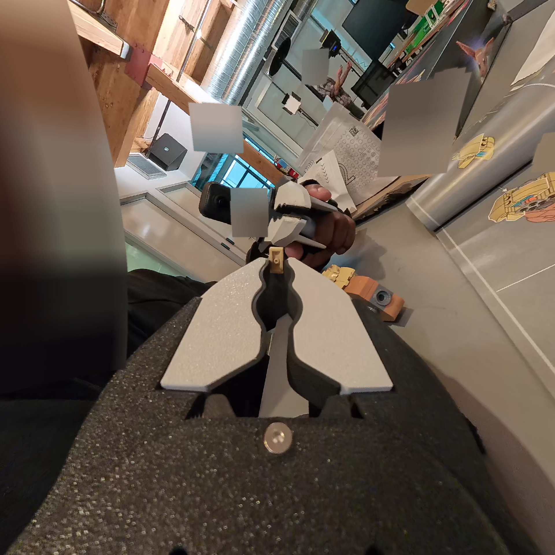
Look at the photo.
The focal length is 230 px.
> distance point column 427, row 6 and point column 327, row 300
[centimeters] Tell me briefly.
Straight line: 391.0cm.
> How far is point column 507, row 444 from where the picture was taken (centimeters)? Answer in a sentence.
It's roughly 9.7cm from the lens.
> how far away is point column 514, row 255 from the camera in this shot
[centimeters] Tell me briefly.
Looks like 13.8cm.
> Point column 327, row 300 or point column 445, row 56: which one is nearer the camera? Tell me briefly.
Going with point column 327, row 300.
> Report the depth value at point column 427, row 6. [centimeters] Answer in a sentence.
Its depth is about 238.3cm.
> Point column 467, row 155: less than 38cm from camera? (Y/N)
Y
